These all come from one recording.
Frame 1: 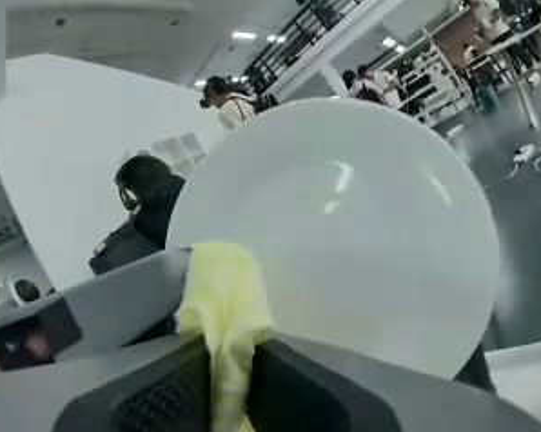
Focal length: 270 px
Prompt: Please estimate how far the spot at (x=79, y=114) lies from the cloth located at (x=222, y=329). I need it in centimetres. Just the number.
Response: 298

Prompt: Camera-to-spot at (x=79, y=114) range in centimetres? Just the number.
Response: 220

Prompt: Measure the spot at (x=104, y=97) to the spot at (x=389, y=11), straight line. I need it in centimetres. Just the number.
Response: 487

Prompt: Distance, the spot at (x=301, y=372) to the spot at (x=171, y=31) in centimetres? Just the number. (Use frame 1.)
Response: 738

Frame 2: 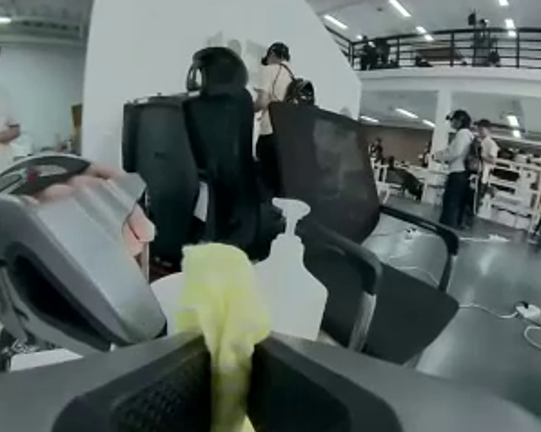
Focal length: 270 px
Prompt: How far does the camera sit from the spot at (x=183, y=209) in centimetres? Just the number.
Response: 140

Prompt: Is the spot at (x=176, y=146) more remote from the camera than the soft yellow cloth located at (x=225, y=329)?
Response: Yes

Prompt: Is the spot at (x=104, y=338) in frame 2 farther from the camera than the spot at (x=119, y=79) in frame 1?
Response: No

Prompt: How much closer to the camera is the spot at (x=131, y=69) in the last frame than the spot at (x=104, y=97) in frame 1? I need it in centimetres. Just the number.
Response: 103

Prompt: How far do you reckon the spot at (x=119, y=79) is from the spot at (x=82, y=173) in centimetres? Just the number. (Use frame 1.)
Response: 163

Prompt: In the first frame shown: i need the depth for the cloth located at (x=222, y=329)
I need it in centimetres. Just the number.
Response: 9

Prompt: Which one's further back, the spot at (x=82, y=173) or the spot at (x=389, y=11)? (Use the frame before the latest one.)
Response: spot at (x=389, y=11)

